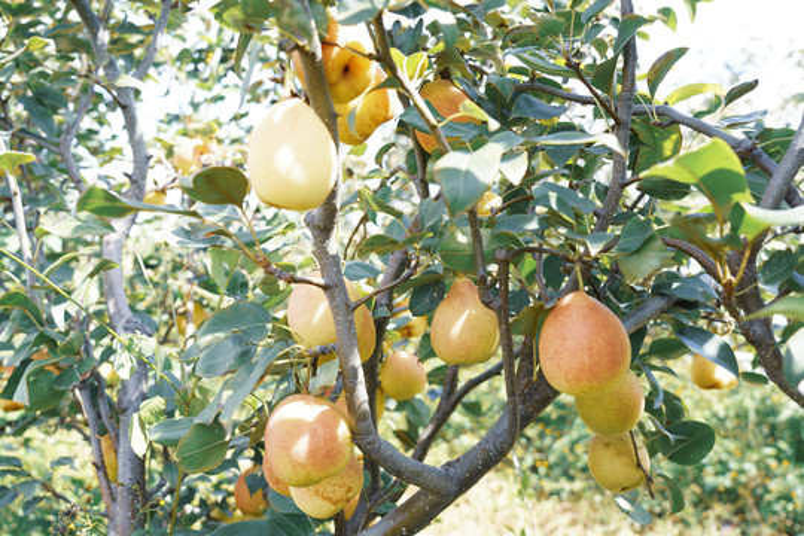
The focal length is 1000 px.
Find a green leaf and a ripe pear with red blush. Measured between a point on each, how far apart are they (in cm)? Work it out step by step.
Green leaf: pixel (119, 206), depth ≈ 81.4 cm
Ripe pear with red blush: pixel (584, 346), depth ≈ 88.0 cm
Gap across the image ≈ 40.6 cm
Depth gap = 88.0 - 81.4 = 6.6 cm
Distance = √(gap across the image² + depth gap²) = √(40.6² + 6.6²) = 41.1 cm
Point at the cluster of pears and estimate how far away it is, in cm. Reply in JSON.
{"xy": [597, 386], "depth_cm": 88.9}
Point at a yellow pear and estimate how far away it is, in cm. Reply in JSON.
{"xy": [292, 157], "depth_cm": 78.4}
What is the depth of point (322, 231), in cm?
85.1
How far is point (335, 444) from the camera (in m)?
0.893
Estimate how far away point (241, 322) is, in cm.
96.4
